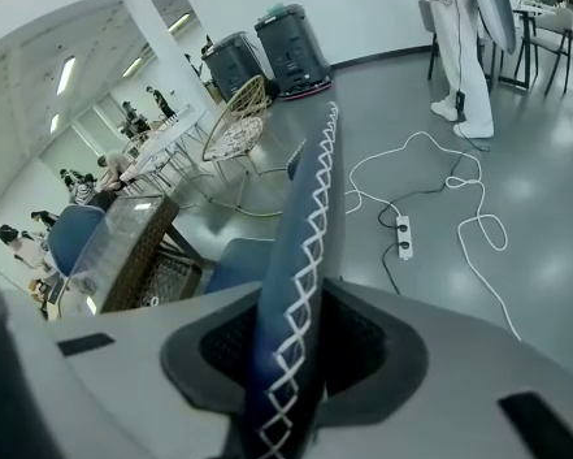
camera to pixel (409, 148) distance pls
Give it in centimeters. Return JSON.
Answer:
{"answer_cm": 106.0}
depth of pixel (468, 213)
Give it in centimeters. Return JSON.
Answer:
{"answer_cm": 72.8}
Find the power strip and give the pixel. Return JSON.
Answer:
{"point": [404, 238]}
